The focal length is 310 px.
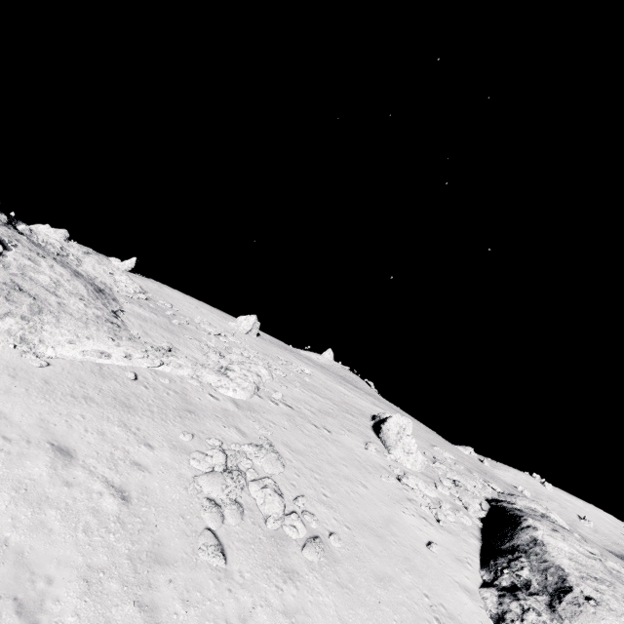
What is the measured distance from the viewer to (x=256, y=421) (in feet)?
56.1

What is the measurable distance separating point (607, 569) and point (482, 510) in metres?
6.04

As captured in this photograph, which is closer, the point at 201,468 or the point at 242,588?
the point at 242,588

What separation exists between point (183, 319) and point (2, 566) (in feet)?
80.1

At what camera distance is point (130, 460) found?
10.4m

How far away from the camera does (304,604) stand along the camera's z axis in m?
8.95

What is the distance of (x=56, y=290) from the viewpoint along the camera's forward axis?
17062 millimetres

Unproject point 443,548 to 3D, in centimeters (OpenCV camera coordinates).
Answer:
(620, 1118, 1475)

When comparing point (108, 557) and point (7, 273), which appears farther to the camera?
point (7, 273)

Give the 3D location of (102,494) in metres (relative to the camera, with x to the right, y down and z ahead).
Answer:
(-5.94, 5.20, 8.87)

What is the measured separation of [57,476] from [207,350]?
14.7 metres

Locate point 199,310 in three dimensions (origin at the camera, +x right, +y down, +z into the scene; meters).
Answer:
(-13.78, -0.18, 38.19)

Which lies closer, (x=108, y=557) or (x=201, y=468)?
(x=108, y=557)

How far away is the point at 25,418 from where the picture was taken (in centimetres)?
989

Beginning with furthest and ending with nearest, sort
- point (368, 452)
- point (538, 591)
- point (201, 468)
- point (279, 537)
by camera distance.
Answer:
1. point (368, 452)
2. point (538, 591)
3. point (201, 468)
4. point (279, 537)

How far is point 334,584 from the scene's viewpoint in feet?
33.0

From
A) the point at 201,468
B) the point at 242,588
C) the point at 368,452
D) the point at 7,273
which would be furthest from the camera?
the point at 368,452

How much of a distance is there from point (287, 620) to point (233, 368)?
15.1 m

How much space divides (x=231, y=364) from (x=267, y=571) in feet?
48.8

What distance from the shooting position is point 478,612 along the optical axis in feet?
39.7

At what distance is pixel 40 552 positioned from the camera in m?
6.97

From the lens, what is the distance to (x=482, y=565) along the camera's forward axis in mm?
14922

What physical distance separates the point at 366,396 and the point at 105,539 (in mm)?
33434
